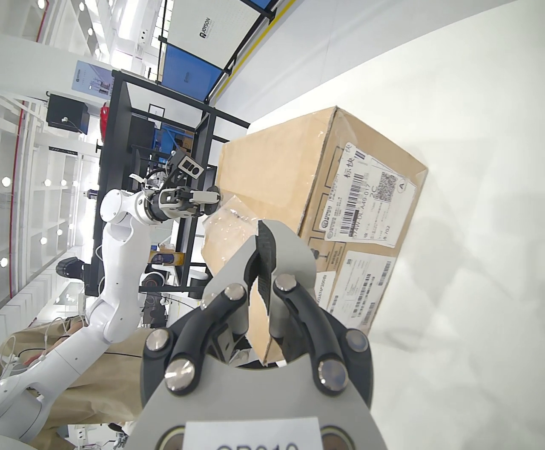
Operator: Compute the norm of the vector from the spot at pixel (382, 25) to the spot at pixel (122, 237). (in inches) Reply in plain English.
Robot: The vector from the spot at pixel (382, 25) to the spot at pixel (122, 237) has a length of 63.9 inches.
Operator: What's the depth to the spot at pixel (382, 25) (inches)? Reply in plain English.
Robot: The z-distance from the camera to the spot at pixel (382, 25) is 42.0 inches.
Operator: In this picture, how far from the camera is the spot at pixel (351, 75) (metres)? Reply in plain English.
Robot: Measured from the camera, the spot at pixel (351, 75) is 0.361 metres away.
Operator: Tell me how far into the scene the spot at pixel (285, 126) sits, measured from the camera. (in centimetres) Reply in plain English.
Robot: The spot at pixel (285, 126) sits 22.4 centimetres from the camera.
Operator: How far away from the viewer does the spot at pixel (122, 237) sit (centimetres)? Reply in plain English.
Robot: Looking through the camera, the spot at pixel (122, 237) is about 46.7 centimetres away.
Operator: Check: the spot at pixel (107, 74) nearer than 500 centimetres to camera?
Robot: Yes.
